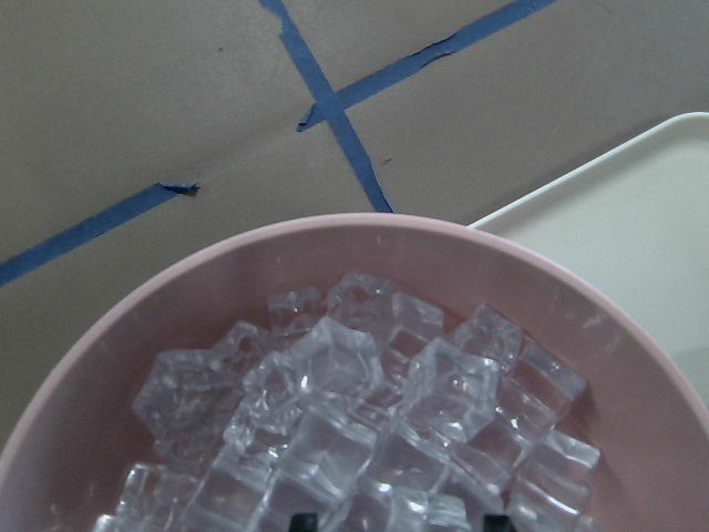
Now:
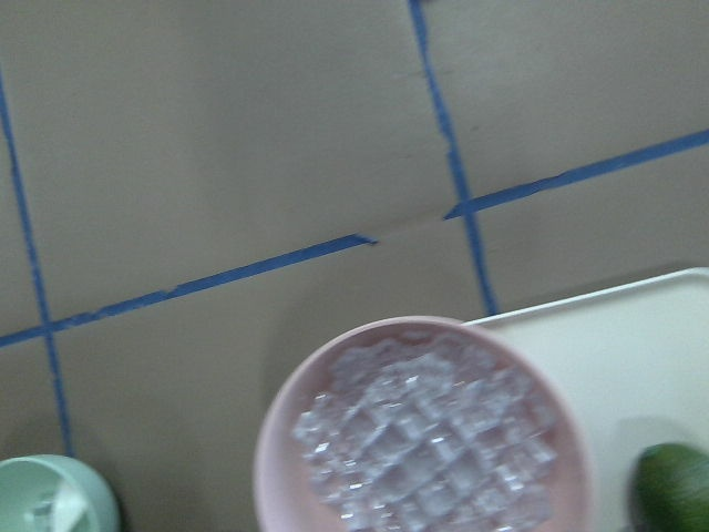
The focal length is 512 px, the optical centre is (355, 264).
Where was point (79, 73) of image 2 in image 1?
out of view
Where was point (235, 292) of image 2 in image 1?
out of view
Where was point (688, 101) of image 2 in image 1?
out of view
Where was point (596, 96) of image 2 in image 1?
out of view
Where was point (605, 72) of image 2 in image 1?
out of view
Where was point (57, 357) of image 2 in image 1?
out of view
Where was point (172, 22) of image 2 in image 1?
out of view
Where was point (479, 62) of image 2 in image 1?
out of view
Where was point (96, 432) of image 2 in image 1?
out of view
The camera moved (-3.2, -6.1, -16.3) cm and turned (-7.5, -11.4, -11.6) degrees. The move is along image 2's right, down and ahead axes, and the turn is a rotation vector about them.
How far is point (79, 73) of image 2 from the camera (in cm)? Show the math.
Match in image 1: out of view, so can't triangulate
Depth ≈ 48.0 cm
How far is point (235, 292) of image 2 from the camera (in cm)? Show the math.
Match in image 1: out of view, so can't triangulate
Depth ≈ 43.8 cm
